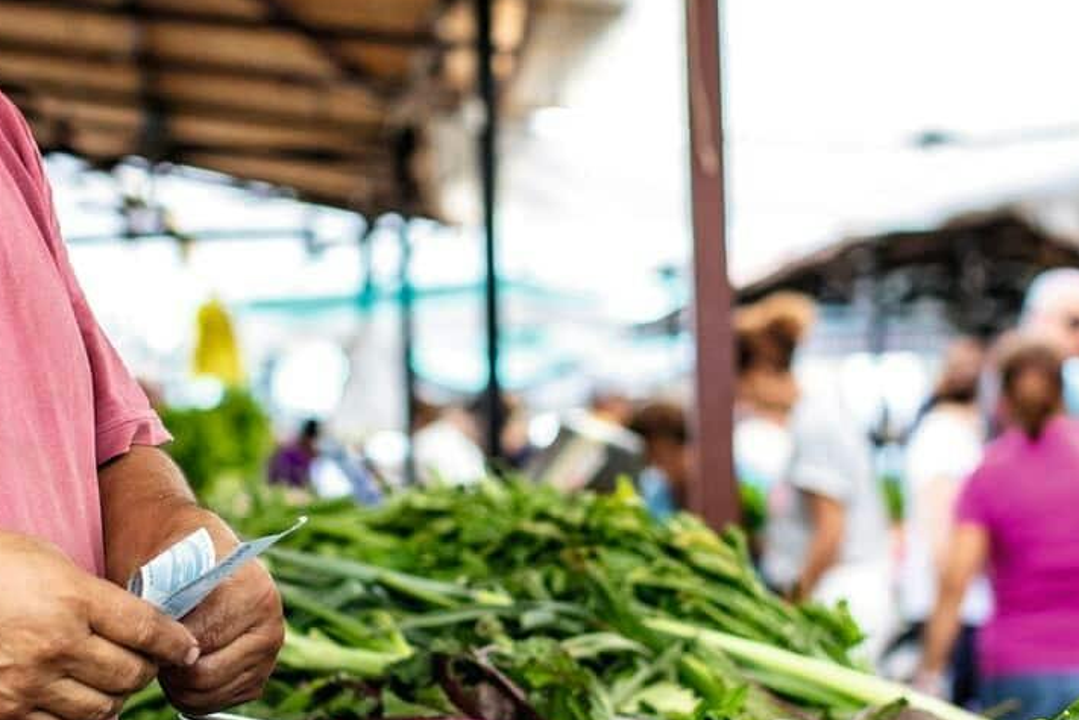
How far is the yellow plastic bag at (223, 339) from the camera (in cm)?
1003.9
